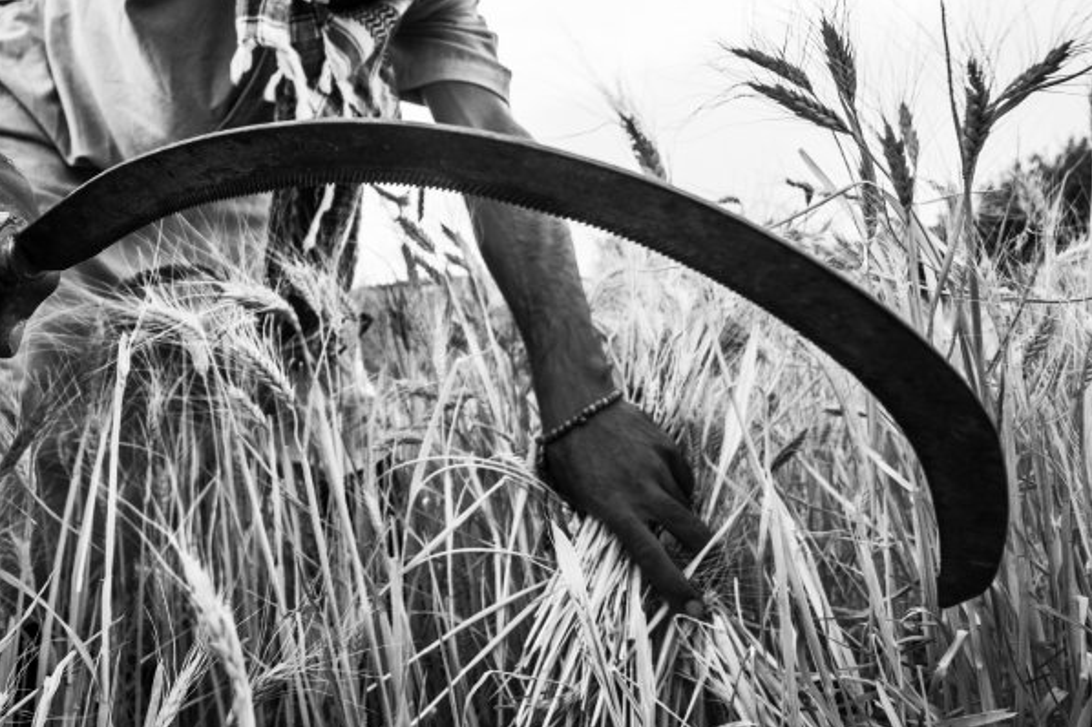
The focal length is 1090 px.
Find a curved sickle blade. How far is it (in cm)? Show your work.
Pixel: (621, 214)
Edges: (125, 163), (994, 426)
Apparent size = √((994 - 125)² + (426 - 163)²) = 908 px
True size ≈ 43.0 cm
Depth = focal length × true size / apparent size = 1090 × 43.0 / 908 = 51.6 cm
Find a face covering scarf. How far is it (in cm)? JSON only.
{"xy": [318, 6], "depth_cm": 114.7}
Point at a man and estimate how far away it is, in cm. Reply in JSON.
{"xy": [157, 35], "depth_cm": 115.7}
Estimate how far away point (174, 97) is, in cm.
116.7
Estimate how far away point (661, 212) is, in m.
0.498
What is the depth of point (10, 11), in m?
1.255
